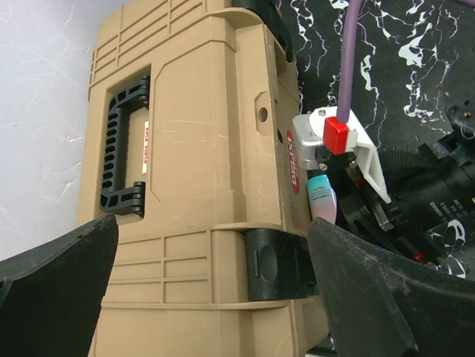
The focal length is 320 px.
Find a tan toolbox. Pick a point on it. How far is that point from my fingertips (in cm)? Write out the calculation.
Where the fingertips would meet: at (211, 220), depth ~ 14.9 cm
Tan toolbox: at (195, 94), depth ~ 28.5 cm
Forward = object depth - fingertip depth = 28.5 - 14.9 = 13.6 cm
Right of the fingertips ~ -1.7 cm
Down from the fingertips ~ -9.5 cm
Total distance = sqrt(forward**2 + right**2 + down**2) = sqrt(13.6**2 + (-1.7)**2 + (-9.5)**2) = 16.7 cm
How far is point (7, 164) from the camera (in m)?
0.339
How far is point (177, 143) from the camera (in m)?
0.283
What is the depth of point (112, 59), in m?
0.378
